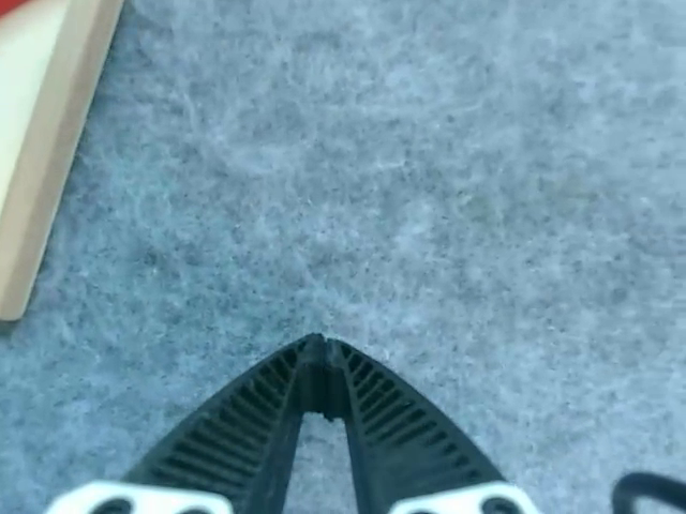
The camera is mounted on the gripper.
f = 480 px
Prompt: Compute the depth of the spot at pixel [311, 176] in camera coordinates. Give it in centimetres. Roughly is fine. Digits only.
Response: 14

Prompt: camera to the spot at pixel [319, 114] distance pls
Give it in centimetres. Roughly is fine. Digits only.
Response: 14

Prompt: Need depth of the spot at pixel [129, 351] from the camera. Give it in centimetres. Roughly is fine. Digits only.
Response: 13

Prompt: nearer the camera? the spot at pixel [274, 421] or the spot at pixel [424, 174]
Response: spot at pixel [274, 421]

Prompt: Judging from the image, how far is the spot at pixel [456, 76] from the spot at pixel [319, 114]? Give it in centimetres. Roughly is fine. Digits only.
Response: 4

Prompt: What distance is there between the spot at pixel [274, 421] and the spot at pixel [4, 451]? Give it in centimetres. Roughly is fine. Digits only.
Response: 9

